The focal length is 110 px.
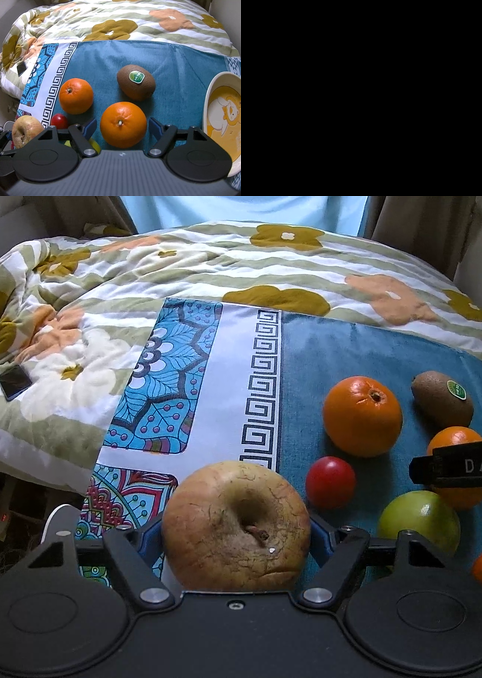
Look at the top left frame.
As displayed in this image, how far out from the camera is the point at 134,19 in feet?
1.785

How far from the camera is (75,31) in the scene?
1.943 feet

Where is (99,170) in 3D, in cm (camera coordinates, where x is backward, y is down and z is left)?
(-4.3, 3.6, 1.1)

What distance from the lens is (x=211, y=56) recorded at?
0.204 meters

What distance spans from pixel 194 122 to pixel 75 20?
869 mm

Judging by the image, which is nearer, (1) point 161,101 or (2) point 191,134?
(2) point 191,134

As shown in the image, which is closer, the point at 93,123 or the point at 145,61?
the point at 93,123

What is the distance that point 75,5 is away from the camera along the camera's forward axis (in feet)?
2.318

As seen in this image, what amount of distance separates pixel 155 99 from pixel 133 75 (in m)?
0.056

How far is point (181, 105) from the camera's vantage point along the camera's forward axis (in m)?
0.170

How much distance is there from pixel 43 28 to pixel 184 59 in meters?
1.003

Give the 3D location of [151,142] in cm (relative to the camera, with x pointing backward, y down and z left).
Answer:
(-15.4, 7.5, -4.4)

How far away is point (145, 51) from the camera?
0.219 meters

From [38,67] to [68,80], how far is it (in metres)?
0.172

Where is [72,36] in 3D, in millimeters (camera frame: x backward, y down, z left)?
(-583, -348, 303)

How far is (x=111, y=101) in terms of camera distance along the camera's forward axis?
0.186 metres

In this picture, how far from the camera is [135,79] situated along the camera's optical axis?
0.512 ft

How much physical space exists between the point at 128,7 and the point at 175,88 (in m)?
0.727

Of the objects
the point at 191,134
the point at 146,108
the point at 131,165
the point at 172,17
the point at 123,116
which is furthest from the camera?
the point at 172,17

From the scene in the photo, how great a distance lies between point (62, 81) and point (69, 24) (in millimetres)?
676

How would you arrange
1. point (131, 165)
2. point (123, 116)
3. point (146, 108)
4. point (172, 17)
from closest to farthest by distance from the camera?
point (131, 165) → point (123, 116) → point (146, 108) → point (172, 17)

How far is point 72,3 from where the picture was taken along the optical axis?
726mm

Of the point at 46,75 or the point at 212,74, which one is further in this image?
the point at 46,75
